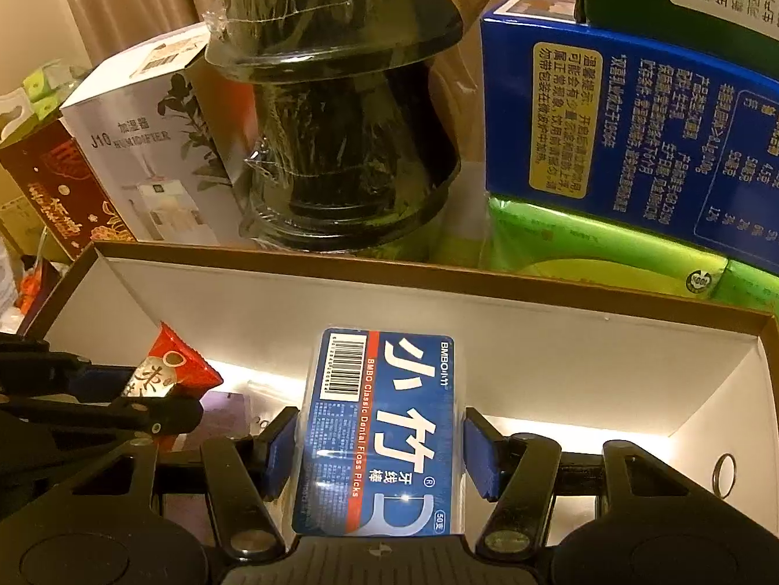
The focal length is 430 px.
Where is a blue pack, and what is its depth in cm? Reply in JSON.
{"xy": [379, 472], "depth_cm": 11.5}
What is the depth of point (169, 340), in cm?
20.6
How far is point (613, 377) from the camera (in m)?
0.171
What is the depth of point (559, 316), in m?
0.151
